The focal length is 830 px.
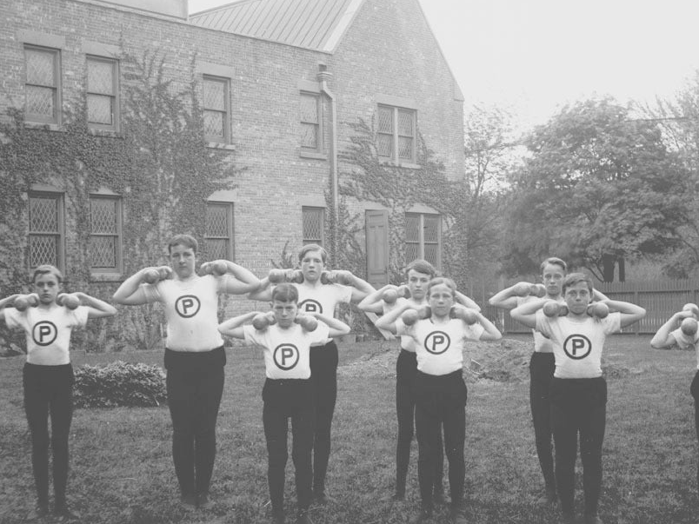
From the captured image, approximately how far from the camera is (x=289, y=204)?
73.2ft

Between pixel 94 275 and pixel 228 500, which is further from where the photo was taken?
pixel 94 275

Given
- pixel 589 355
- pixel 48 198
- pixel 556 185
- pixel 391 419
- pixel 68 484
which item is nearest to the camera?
pixel 589 355

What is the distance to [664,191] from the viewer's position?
37.1 metres

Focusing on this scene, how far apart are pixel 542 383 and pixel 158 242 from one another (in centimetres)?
1443

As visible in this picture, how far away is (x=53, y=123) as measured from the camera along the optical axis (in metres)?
18.3

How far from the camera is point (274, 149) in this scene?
22.0 metres

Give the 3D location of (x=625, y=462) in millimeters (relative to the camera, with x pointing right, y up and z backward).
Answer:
(2822, -2052, -8520)

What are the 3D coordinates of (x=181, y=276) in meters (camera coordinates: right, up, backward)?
(-1.38, -0.12, -6.82)

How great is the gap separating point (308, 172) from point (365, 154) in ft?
7.01

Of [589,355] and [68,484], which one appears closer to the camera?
[589,355]

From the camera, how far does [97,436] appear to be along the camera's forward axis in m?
9.73

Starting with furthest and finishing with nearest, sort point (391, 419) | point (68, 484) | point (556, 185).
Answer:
point (556, 185), point (391, 419), point (68, 484)

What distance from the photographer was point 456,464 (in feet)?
20.9

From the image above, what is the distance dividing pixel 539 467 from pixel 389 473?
5.00 ft

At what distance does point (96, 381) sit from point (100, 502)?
4882 mm

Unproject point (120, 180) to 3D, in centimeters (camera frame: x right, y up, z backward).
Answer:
(-532, 190, -1934)

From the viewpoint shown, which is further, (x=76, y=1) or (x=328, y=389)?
(x=76, y=1)

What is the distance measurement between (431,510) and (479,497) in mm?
867

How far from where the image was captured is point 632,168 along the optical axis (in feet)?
121

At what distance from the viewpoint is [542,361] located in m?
6.94

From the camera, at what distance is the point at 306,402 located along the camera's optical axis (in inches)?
250

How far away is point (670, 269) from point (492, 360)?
3558 centimetres
